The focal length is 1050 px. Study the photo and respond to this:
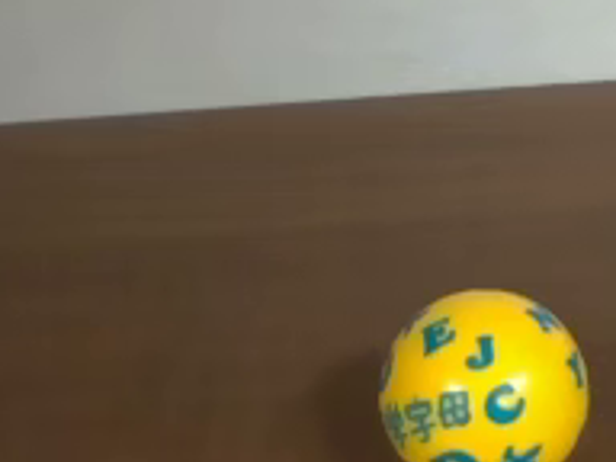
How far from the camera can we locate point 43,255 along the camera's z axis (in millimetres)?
516

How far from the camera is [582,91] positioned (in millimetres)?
595

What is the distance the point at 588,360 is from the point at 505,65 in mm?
265

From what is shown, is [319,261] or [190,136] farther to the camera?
[190,136]

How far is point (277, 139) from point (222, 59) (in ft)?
0.219

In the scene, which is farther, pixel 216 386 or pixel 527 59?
pixel 527 59

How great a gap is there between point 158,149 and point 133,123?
0.135 feet

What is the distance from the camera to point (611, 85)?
0.598 meters

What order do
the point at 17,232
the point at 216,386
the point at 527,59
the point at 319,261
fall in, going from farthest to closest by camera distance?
the point at 527,59 > the point at 17,232 > the point at 319,261 > the point at 216,386

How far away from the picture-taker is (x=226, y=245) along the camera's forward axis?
50.0cm

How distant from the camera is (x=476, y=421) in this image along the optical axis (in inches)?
12.34

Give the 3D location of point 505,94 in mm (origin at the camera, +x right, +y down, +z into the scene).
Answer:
(116, -80, 604)

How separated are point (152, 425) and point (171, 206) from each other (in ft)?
0.550

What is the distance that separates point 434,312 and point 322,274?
0.129 m

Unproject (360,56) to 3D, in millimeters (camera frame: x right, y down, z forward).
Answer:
(33, -102, 614)

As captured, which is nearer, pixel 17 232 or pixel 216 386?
pixel 216 386

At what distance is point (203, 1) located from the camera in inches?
23.93

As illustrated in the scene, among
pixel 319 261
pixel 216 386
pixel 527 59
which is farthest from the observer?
pixel 527 59

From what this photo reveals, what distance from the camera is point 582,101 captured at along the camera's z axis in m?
0.581

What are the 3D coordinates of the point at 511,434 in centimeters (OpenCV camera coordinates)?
(6.2, 6.2, 31.3)

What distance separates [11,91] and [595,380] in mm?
413

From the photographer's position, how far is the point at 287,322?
1.433 ft

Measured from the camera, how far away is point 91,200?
559mm
